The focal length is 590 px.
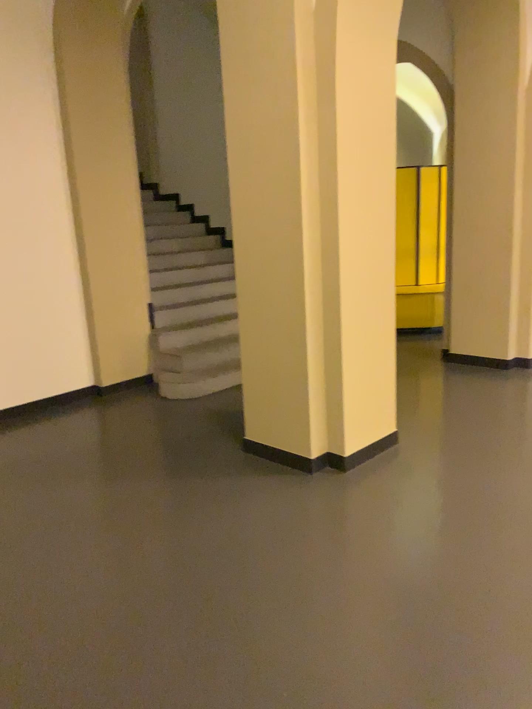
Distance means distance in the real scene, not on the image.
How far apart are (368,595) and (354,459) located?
125 cm

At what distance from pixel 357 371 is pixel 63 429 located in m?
2.22

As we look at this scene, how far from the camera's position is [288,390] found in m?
3.33

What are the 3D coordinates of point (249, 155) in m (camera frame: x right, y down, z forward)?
(-0.08, -1.03, 3.18)

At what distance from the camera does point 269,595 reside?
7.37 feet

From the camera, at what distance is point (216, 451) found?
371 centimetres

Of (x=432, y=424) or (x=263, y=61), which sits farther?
(x=432, y=424)

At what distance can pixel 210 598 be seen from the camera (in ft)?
7.36

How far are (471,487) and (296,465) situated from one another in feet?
3.13

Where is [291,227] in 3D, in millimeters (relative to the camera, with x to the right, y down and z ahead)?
(138, -632, 3115)

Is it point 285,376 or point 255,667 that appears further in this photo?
point 285,376

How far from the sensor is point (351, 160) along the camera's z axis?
313 centimetres

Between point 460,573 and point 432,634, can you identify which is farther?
point 460,573

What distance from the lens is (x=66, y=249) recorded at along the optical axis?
15.8 feet

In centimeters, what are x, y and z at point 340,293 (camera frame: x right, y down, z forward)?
(41, -29, 321)

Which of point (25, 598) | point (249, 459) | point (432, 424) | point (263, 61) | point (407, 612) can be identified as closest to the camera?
point (407, 612)

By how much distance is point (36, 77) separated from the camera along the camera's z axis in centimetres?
450

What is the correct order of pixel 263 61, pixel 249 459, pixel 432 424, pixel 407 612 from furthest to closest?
pixel 432 424 > pixel 249 459 > pixel 263 61 > pixel 407 612

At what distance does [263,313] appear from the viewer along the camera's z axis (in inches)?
131

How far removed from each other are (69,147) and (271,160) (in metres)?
2.41

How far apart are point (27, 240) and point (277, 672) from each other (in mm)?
3814

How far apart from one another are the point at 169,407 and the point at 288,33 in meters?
2.84

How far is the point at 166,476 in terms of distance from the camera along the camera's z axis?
133 inches
